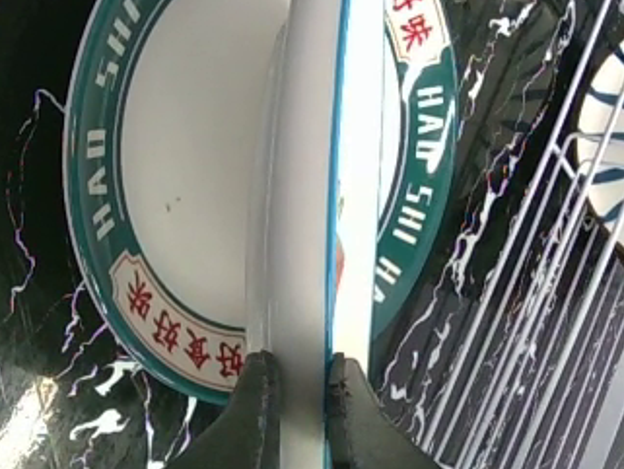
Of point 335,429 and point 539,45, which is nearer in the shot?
point 335,429

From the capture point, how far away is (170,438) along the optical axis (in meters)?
0.298

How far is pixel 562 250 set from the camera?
523 millimetres

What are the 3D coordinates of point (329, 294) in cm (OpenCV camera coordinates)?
(0.3, 1.1, 13.6)

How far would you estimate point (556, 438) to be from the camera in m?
0.590

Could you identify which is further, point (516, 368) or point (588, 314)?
point (588, 314)

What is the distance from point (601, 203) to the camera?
1.470 ft

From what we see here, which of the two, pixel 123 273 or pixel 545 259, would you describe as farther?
pixel 545 259

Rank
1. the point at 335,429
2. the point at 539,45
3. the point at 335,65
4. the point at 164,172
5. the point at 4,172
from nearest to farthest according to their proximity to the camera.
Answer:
the point at 335,429
the point at 335,65
the point at 4,172
the point at 164,172
the point at 539,45

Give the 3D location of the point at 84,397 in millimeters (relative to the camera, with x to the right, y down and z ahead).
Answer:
(-80, 58, 266)

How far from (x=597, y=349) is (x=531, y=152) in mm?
228

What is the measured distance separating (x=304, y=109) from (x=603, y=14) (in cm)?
41.9

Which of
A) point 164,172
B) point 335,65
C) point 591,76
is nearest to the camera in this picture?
point 335,65

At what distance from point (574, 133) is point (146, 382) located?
1.034ft

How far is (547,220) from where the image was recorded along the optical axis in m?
0.501

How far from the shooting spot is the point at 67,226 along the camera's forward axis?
24.8 centimetres

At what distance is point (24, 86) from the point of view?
22.9 cm

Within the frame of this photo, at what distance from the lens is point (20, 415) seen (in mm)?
249

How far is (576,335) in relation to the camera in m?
0.574

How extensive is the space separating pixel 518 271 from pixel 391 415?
402 mm

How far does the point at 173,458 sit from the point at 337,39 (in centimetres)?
8.4

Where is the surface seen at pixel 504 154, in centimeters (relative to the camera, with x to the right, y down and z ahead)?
(11.3, -4.7, 44.4)

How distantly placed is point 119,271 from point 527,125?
0.297m
